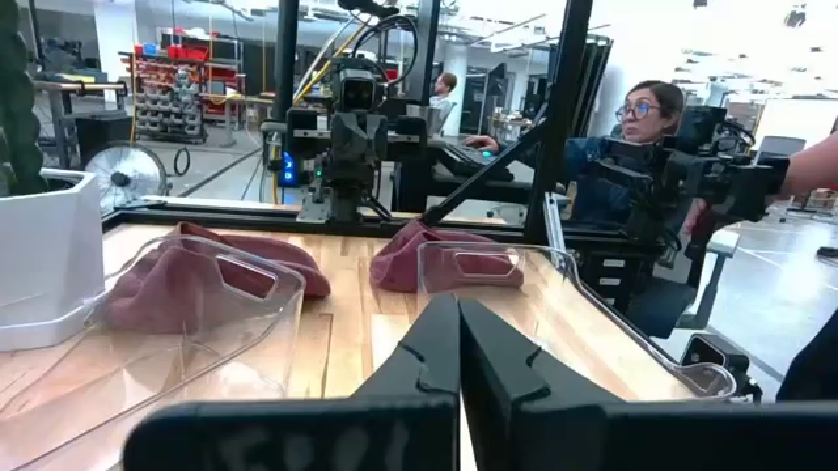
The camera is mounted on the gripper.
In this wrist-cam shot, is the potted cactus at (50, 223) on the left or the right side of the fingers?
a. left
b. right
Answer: a
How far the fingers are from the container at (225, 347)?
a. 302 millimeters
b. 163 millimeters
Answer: a
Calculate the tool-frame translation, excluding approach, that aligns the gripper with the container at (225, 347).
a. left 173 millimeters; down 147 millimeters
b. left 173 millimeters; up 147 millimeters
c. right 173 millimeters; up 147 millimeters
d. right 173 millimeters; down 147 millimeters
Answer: a
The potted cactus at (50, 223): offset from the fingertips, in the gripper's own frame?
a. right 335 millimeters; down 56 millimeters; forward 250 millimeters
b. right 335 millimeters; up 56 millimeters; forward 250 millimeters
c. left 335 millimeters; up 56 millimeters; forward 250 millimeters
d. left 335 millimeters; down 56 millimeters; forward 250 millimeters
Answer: d
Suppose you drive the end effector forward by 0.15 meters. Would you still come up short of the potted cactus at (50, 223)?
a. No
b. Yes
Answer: b
